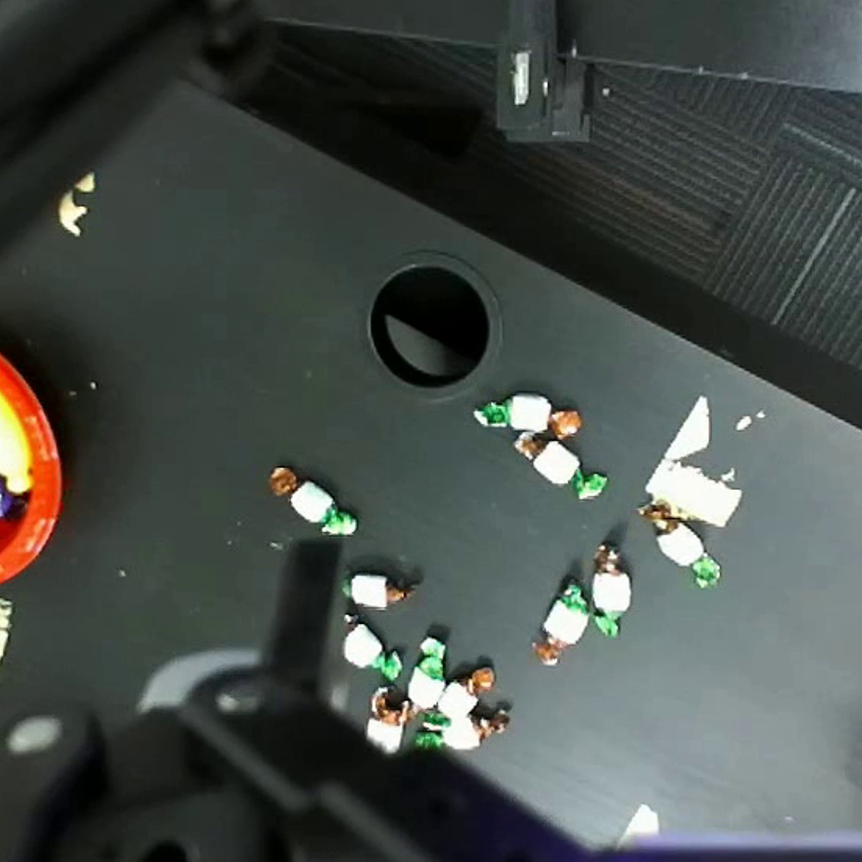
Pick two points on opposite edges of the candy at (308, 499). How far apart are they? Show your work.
Actual span ~ 6.1 cm
Edges: (275, 469), (347, 534)
Span in the image = sqrt((347 - 275)**2 + (534 - 469)**2) = 97 px
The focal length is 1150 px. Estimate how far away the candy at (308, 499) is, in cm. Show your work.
Depth = focal length * actual span / span in the image = 1150 * 6.1 / 97 = 72.3 cm
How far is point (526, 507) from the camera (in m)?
0.693
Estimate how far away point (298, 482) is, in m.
0.723
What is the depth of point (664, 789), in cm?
72.2
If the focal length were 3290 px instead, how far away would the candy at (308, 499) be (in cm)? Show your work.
Depth = focal length * actual span / span in the image = 3290 * 6.1 / 97 = 206.9 cm
